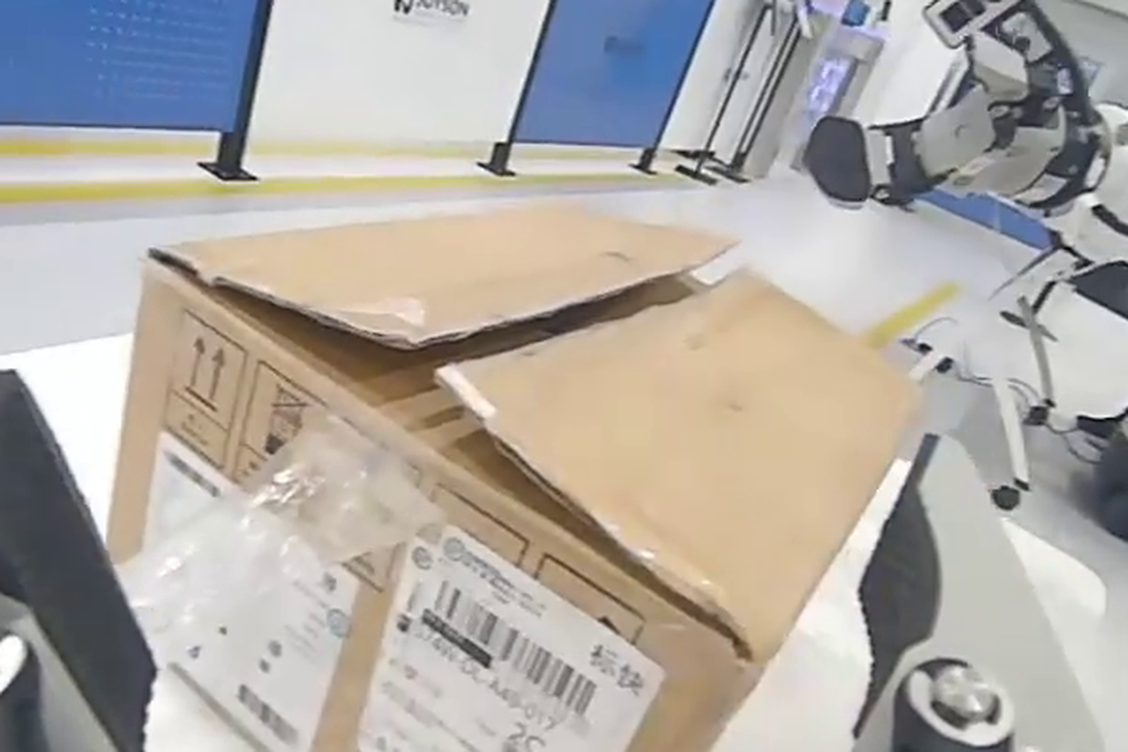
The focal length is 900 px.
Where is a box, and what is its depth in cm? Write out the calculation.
Position in the image: (643, 458)
Endpoints: (145, 281), (743, 695)
Apparent size = √((743 − 145)² + (695 − 281)²) = 727 px
Real size ≈ 23.1 cm
Depth = focal length × real size ÷ apparent size = 900 × 23.1 ÷ 727 = 28.6 cm
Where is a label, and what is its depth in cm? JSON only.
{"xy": [499, 713], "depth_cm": 26.9}
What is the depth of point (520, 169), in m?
3.898
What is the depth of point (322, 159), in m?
3.093
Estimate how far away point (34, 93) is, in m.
2.192
